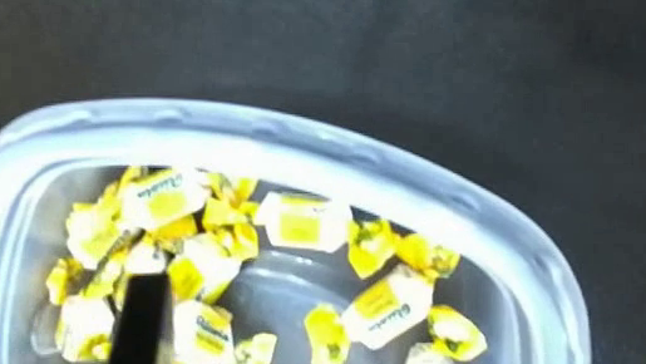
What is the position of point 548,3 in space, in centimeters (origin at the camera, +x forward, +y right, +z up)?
(24.1, 5.7, 4.5)

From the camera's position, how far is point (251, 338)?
282 mm

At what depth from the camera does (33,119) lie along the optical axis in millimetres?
227

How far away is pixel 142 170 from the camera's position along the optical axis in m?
0.267

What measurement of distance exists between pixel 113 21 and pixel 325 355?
0.116m

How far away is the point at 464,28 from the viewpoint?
0.247 m

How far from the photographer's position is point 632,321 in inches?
10.26

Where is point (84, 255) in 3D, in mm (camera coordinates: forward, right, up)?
(272, -72, -22)

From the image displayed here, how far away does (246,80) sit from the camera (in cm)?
26.5

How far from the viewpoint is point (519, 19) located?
244mm

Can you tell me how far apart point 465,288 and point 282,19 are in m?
0.091

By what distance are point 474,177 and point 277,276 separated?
6.6cm

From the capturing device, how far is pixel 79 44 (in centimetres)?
27.3

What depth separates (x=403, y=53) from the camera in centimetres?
25.3

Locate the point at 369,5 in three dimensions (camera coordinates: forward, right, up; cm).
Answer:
(25.1, 1.2, 4.7)

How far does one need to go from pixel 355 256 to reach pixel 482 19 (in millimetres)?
72
